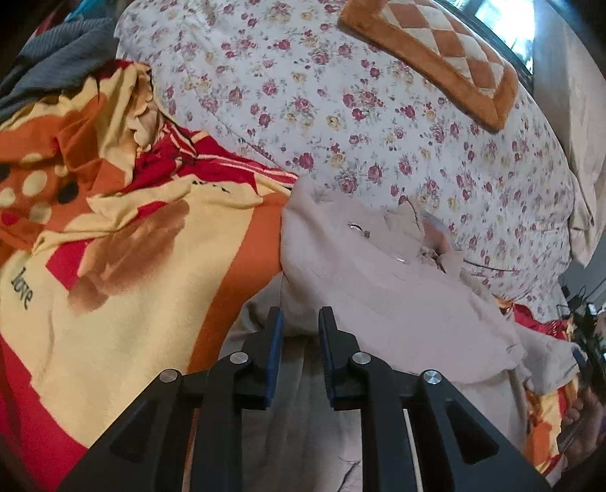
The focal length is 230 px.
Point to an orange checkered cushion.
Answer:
[436,49]

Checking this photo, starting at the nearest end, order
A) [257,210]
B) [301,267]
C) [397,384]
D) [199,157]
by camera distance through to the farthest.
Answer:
[397,384]
[301,267]
[257,210]
[199,157]

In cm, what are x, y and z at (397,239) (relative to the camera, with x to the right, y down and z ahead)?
(13.8, -2.1, 32.5)

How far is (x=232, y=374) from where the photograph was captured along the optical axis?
0.068 metres

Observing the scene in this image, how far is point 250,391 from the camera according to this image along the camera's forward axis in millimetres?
66

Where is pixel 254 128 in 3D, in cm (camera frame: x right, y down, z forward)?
(-7.7, -19.7, 32.5)

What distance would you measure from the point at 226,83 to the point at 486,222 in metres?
0.572

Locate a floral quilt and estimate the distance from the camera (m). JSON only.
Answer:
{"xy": [322, 95], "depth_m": 0.319}

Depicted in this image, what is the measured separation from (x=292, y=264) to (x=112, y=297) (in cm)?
14.2

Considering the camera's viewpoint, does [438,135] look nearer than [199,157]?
No

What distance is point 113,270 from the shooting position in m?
0.133

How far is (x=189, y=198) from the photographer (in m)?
0.208

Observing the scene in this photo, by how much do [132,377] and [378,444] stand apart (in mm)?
135

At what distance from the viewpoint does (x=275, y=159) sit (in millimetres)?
343

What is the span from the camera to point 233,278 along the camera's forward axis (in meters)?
0.185

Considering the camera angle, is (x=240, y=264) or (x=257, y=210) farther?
(x=257, y=210)

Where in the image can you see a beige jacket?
[379, 288]

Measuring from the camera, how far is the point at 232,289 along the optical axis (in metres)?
0.177

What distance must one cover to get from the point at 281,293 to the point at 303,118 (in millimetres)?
288

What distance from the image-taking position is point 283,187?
0.331 metres
